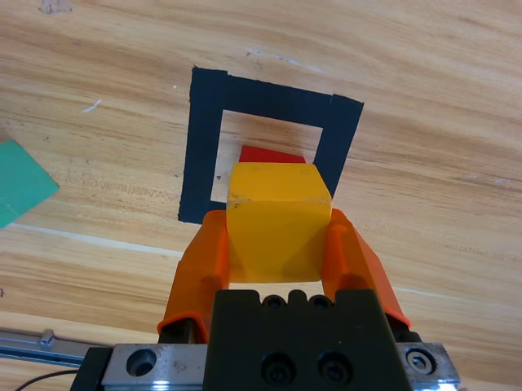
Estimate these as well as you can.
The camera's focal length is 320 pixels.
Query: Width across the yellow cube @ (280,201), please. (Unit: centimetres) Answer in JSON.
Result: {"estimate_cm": 4.0}
